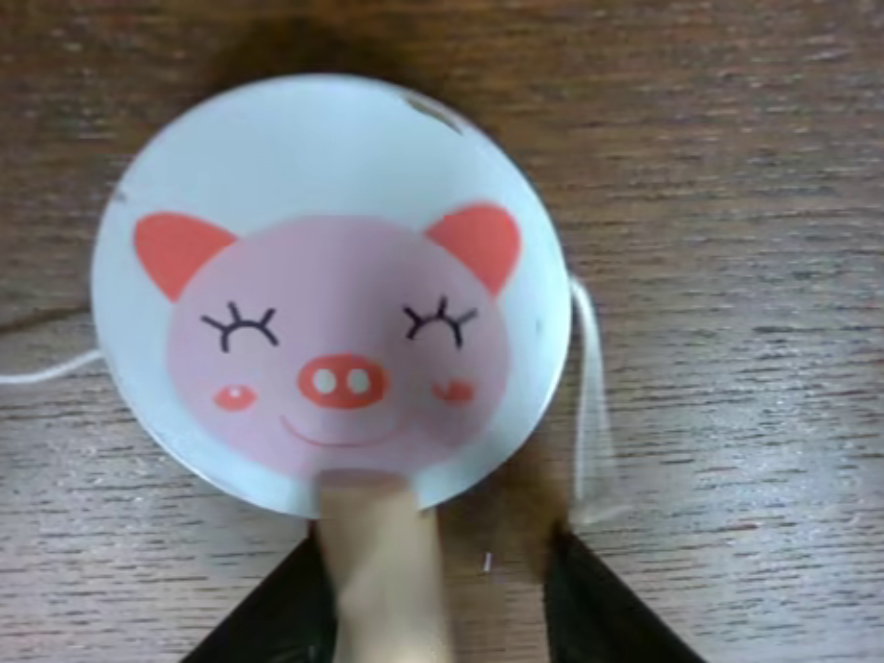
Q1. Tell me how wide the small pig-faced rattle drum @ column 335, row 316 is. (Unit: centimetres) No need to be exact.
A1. ~5 cm

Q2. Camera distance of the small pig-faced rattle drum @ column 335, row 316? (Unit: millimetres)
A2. ~71 mm

